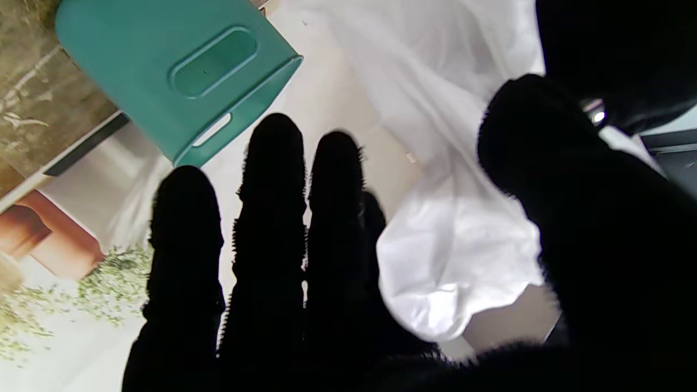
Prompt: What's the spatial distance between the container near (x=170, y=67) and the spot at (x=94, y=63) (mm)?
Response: Approx. 63 mm.

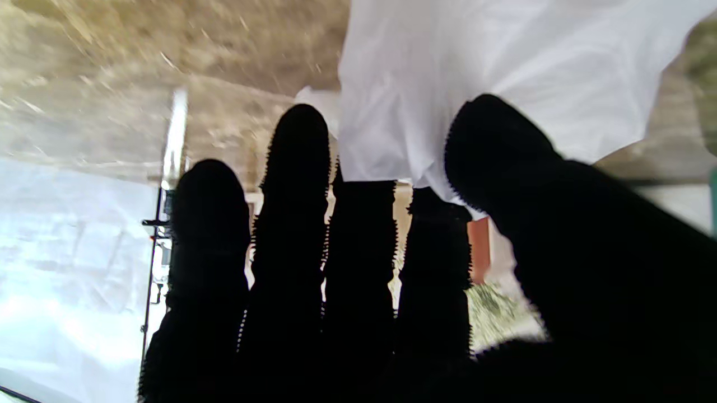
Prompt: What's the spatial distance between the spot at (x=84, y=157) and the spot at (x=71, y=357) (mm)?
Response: Approx. 1527 mm.

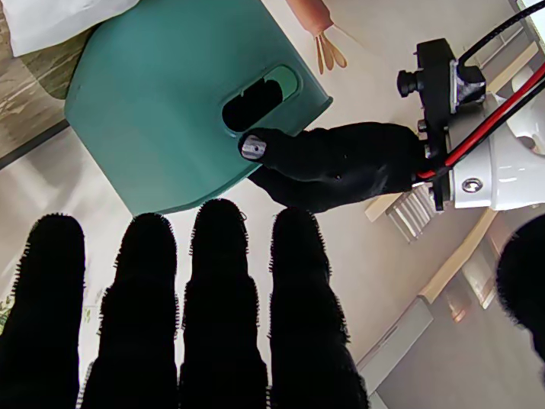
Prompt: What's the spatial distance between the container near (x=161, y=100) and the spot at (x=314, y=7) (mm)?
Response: Approx. 609 mm.

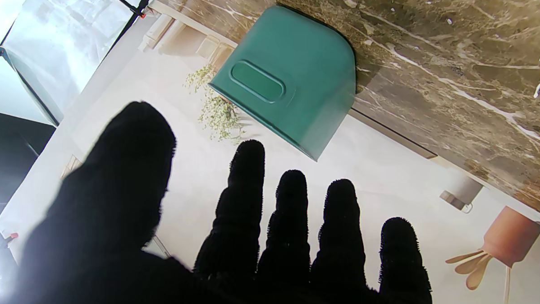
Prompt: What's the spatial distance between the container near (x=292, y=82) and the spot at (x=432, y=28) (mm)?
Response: Approx. 144 mm.

